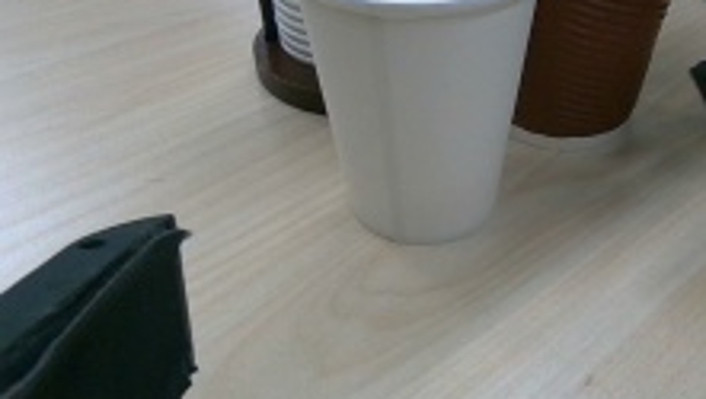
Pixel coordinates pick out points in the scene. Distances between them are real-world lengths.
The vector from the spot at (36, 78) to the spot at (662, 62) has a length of 30 centimetres.
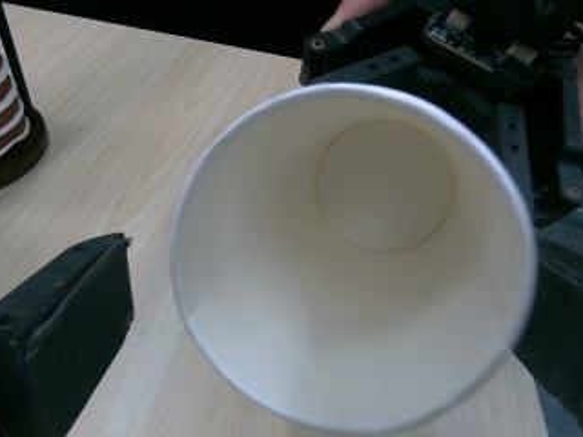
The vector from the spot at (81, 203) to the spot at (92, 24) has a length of 27 centimetres.
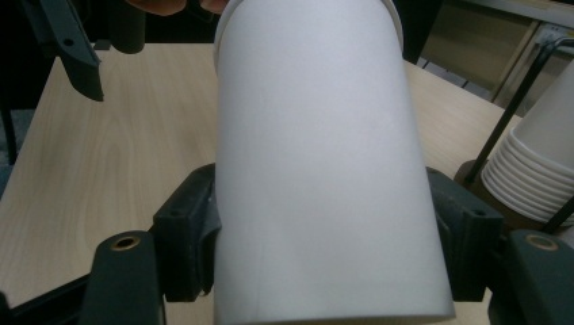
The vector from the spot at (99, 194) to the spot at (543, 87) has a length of 166 centimetres.
